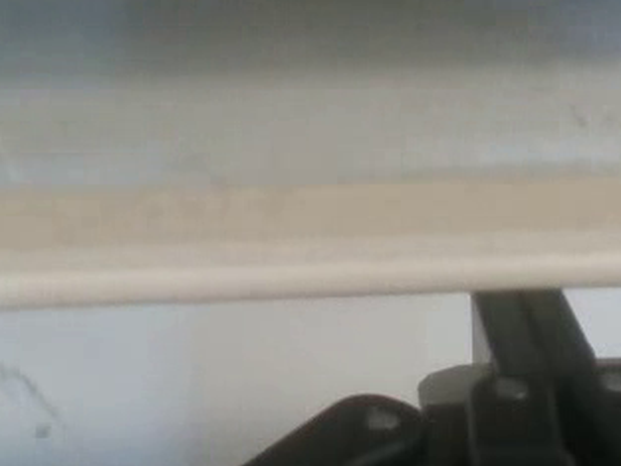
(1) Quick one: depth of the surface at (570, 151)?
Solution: 0.39 m
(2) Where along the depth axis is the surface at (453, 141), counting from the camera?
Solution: 0.39 m
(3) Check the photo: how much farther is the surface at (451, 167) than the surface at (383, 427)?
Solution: 0.25 m
